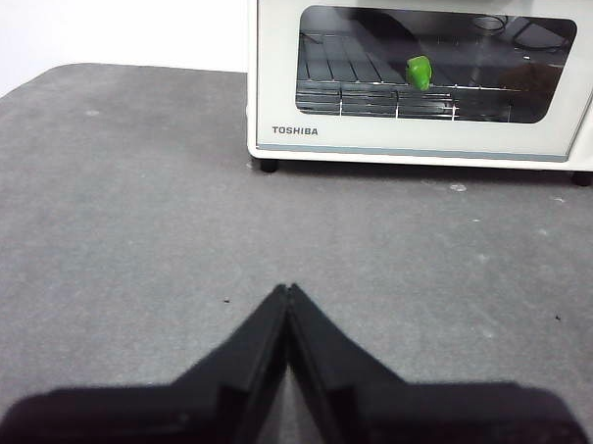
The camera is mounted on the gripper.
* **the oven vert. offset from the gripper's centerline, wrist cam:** 4.8 cm up
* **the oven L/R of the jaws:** right
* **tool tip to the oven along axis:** 29.1 cm
